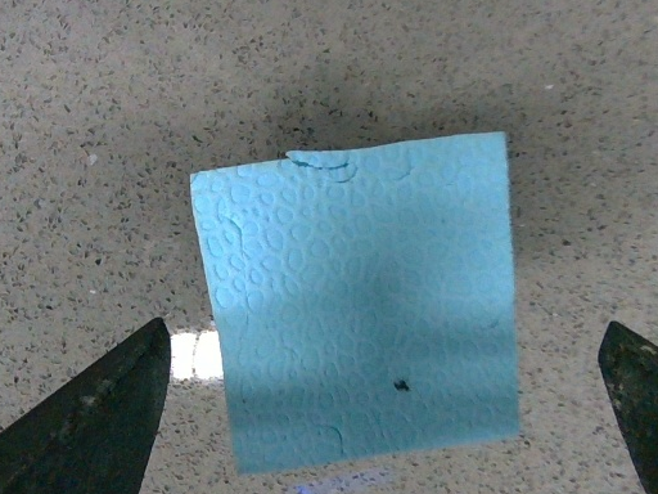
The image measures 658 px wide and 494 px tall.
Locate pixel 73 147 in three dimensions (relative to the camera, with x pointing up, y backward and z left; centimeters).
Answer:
(4.1, -20.9, 10.4)

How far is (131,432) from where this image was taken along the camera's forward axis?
0.278 ft

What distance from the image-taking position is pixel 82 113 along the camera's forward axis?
209 mm

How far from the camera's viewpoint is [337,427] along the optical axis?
0.329 ft

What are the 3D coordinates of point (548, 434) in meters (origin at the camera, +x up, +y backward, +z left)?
(-0.083, -0.227, -0.098)

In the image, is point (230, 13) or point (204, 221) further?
point (230, 13)

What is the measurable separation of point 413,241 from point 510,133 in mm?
142

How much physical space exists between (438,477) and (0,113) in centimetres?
24.1

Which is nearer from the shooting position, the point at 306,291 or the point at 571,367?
the point at 306,291

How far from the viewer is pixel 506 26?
8.45 inches

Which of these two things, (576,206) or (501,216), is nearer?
(501,216)

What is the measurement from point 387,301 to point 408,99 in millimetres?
138

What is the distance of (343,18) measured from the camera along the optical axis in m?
0.211

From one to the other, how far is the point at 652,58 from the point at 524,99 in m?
0.059

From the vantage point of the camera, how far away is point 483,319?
0.100 meters

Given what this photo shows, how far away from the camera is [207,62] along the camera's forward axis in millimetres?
210

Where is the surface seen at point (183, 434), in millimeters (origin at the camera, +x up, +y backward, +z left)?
(-80, -220, 62)

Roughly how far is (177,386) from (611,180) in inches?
8.14

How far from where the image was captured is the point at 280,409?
0.100 m

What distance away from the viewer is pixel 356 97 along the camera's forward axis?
0.701 ft

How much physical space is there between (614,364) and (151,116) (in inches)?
7.35
